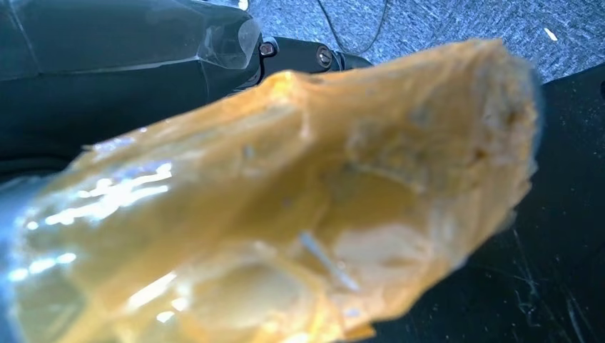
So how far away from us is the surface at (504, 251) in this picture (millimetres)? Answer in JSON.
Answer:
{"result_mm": 68}
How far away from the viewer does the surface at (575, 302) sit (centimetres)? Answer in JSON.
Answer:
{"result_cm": 6.4}
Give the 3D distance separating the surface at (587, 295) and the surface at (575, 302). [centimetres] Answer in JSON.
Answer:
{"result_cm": 0.3}
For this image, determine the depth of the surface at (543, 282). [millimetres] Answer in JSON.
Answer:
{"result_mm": 65}
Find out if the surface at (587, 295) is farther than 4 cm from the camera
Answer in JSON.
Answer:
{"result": true}
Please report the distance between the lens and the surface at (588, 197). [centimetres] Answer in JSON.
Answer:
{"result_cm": 7.4}
